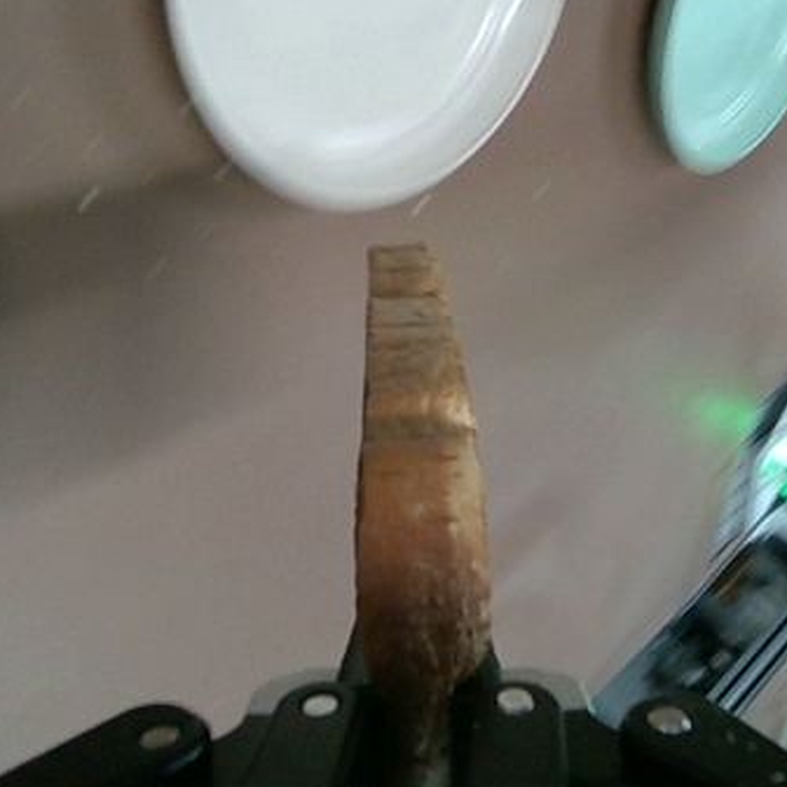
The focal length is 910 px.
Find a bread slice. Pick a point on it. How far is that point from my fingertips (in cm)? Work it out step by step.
Where the fingertips would meet: pixel (426, 632), depth ≈ 16.4 cm
Bread slice: pixel (420, 490), depth ≈ 12.3 cm
Ahead = object depth − fingertip depth = 12.3 − 16.4 = -4.1 cm
Right of the fingertips ≈ 0.2 cm
Down from the fingertips ≈ -3.5 cm
Straight-line distance = √(ahead² + right² + down²) = √((-4.1)² + 0.2² + (-3.5)²) = 5.4 cm
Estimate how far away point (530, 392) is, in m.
0.608
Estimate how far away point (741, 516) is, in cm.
107.9
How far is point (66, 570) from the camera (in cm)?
38.6
